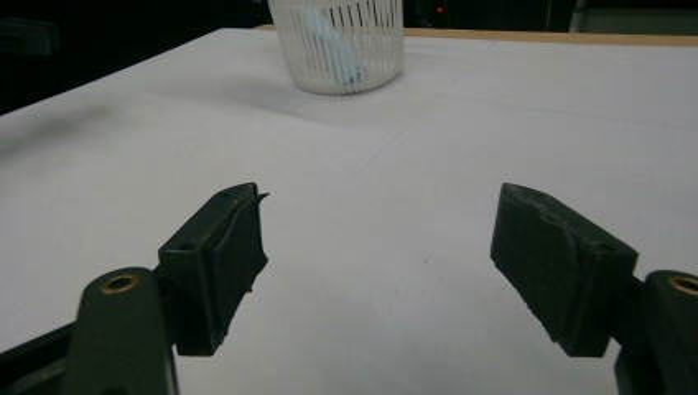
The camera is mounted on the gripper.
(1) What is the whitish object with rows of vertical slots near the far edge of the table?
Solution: A plastic basket
(2) Tell me the distance from the viewpoint to the basket at (339, 43).
Solution: 31.1 cm
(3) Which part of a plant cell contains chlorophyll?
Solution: The chloroplasts
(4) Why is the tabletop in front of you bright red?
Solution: It isn't red; it's white.
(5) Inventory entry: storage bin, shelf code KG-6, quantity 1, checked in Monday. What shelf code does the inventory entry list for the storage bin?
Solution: KG-6
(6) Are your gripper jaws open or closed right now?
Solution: My gripper jaws are open, with a wide gap between them.
(7) Are the camera and pixel (58, 139) less than 60 cm apart? Reply YES or NO.
Solution: YES
(8) Order pixel (303, 74) and pixel (572, 290) by distance to the camera: which is closest?
Solution: Pixel (572, 290)
(9) Which is the far one, pixel (228, 290) or pixel (239, 114)?
Solution: Pixel (239, 114)
